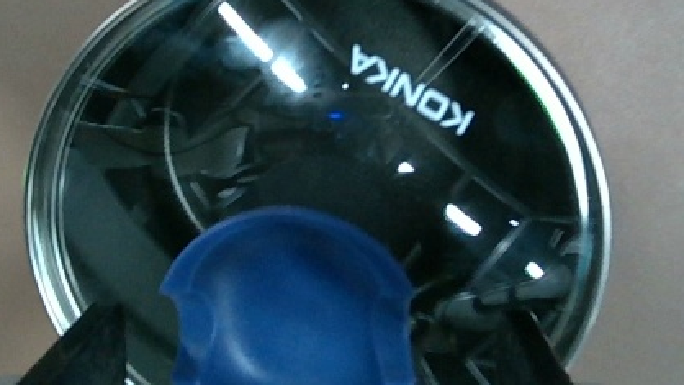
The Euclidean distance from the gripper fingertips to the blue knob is 2.0cm.
